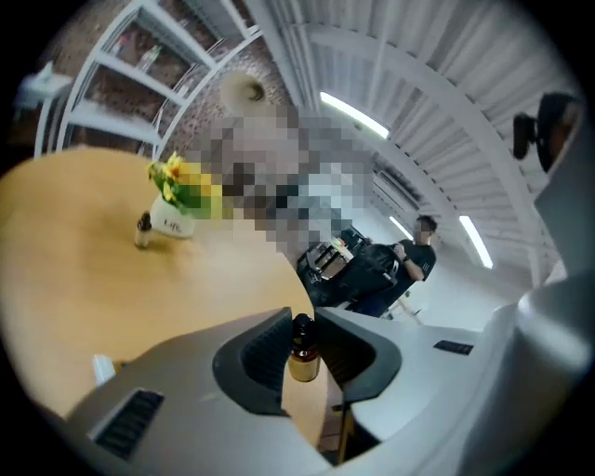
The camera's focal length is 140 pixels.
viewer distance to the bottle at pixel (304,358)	9.5 cm
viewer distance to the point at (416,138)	168.3 cm
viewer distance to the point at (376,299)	100.0 cm
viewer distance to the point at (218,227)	47.8 cm
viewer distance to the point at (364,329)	6.6 cm
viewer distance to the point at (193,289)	24.7 cm
